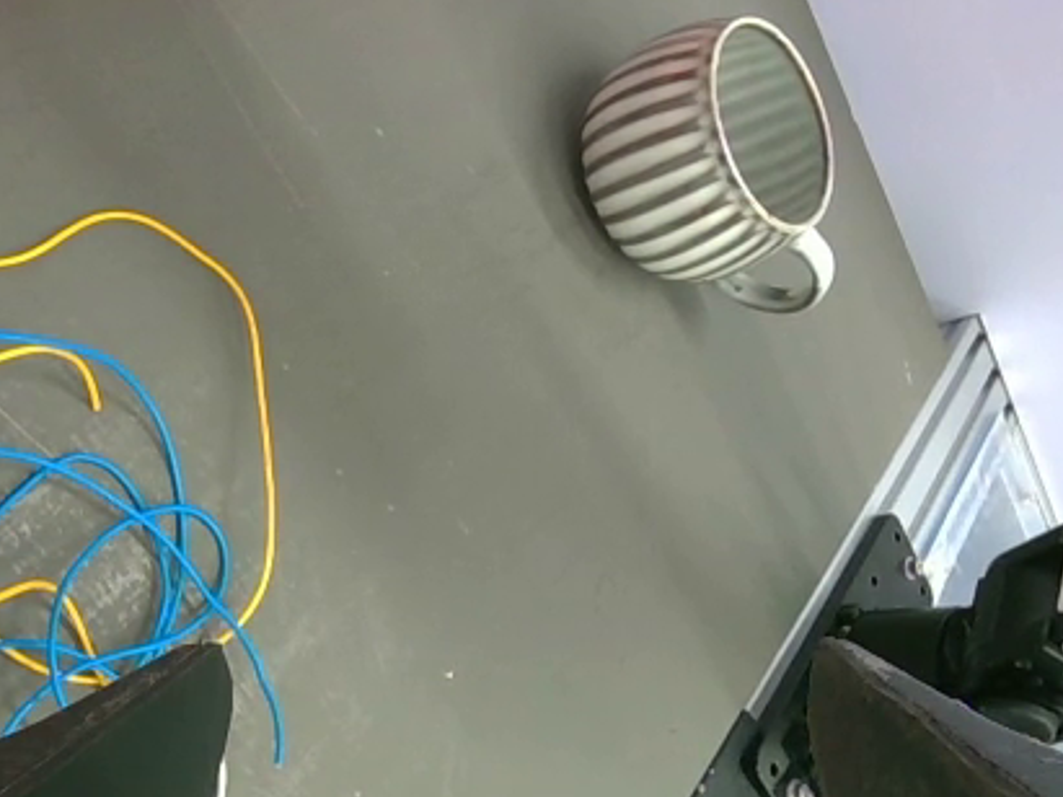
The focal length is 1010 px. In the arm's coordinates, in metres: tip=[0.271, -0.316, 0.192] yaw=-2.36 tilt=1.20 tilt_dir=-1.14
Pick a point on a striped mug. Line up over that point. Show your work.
Striped mug: at (707, 133)
Spot straight below the gripper: (93, 699)
Gap right in the picture: about 0.182 m
Gap up in the picture: about 0.213 m
Picture right, in the arm's axes = (cos(yaw), sin(yaw)) = (cos(-2.36), sin(-2.36)) = (-0.710, -0.704)
Picture up, in the arm's axes = (-sin(yaw), cos(yaw)) = (0.704, -0.710)
Move = gap right * picture right + gap up * picture up = 0.182 * (-0.710, -0.704) + 0.213 * (0.704, -0.710) = (0.021, -0.279) m
Target = tip + move = (0.271, -0.316) + (0.021, -0.279) = (0.292, -0.595) m
Length of the move = sqrt(0.021^2 + (-0.279)^2) = 0.280 m
Lined up already (within 0.02 m)? 0.280 >= 0.02, so no
